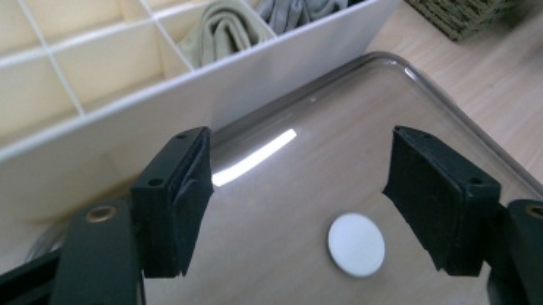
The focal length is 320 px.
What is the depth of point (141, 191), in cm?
6.7
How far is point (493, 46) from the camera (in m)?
0.329
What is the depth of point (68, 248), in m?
0.057
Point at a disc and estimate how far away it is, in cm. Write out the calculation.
Location: (355, 244)
Opposite edges: (356, 213), (356, 276)
Apparent span = 276 - 213 = 63 px
Real span: about 3.5 cm
Depth = focal length * real span / apparent span = 320 * 3.5 / 63 = 17.8 cm
